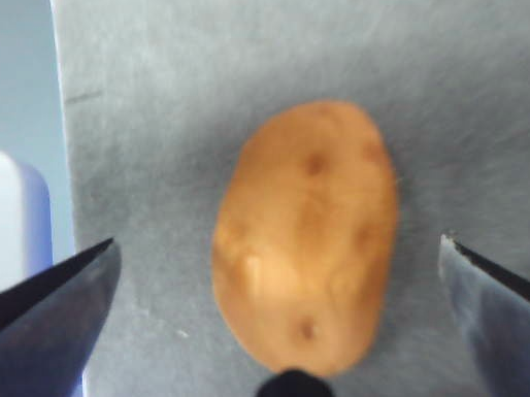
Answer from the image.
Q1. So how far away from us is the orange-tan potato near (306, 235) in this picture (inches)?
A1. ~5.7in

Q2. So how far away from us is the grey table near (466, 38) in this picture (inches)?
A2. ~8.3in

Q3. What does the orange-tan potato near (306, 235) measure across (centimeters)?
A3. ~6.1cm

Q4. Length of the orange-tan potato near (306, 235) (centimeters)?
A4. ~9.4cm

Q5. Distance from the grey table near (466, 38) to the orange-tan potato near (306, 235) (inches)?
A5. ~5.0in

